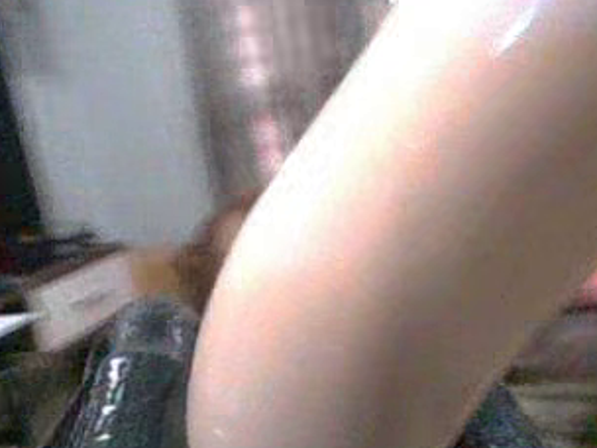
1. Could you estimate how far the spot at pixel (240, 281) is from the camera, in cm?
6.2 cm
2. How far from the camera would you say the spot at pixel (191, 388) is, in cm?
6.5 cm
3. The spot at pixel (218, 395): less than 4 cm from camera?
No
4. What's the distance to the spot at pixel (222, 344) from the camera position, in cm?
6.1 cm
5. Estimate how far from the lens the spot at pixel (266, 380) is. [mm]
58 mm
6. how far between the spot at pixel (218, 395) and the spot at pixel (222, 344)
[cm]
0.4 cm
